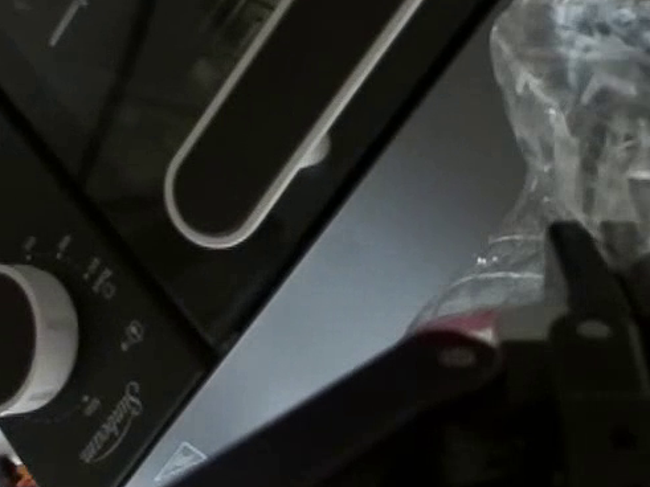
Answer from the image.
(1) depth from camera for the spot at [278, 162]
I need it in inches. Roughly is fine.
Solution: 8 in or so.
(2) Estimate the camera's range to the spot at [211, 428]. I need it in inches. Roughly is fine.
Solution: I'd estimate 11 in.
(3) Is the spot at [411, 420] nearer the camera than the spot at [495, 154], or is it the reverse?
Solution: The spot at [411, 420] is nearer the lens.
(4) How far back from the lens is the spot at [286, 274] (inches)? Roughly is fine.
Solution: 10 in or so.
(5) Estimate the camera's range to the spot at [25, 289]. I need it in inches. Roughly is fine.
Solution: Depth: 11 in.
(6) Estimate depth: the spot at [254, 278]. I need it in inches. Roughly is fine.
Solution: Its depth is about 10 in.
